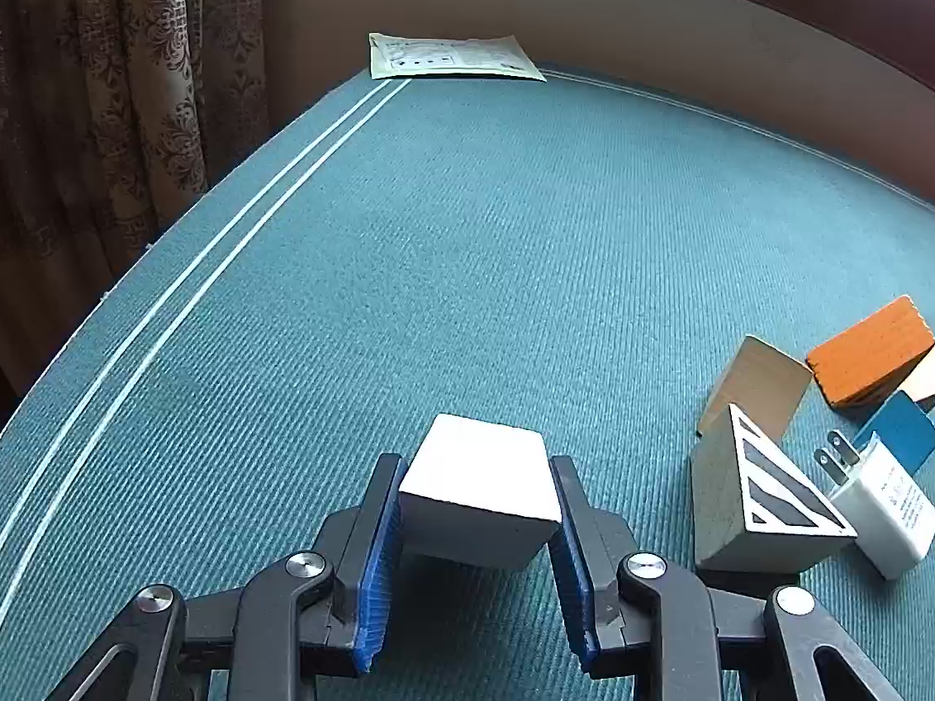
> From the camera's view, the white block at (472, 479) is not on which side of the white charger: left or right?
right
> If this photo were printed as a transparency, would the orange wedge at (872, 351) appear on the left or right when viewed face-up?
right
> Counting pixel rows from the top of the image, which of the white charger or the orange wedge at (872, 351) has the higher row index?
the white charger
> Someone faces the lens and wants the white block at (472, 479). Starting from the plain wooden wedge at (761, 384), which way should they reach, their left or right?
right
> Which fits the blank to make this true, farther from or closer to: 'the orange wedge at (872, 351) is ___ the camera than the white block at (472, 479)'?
farther from
